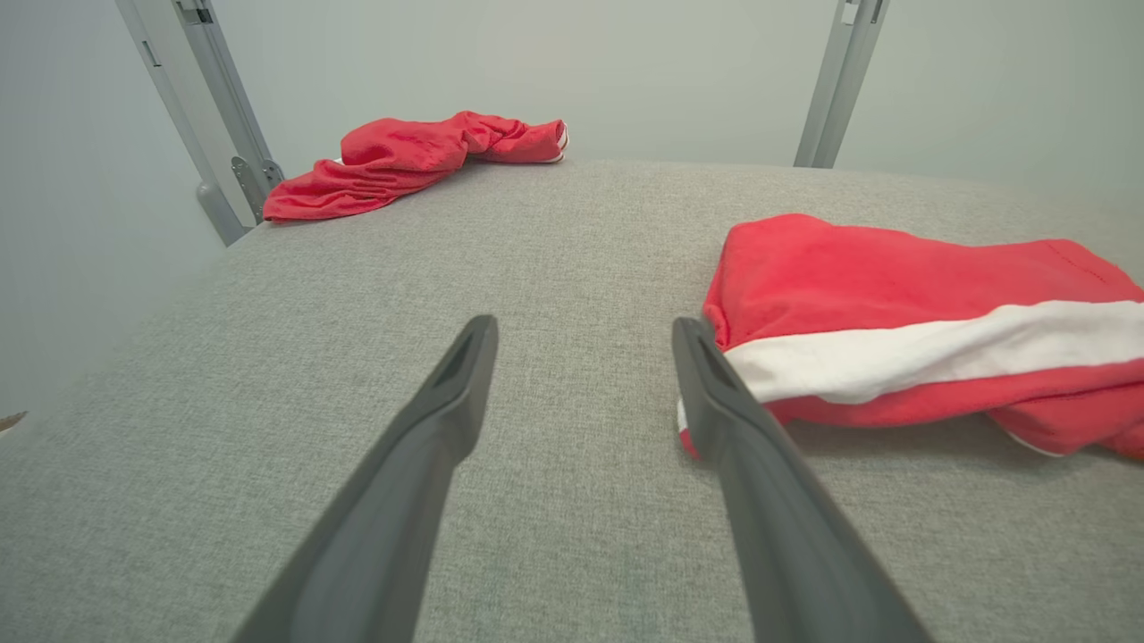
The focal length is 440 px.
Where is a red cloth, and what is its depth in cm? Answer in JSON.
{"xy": [403, 154], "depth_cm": 36.3}
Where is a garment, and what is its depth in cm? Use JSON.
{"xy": [891, 329], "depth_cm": 16.6}
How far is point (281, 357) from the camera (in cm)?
23.5
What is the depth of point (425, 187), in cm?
39.3
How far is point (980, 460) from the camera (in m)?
0.176
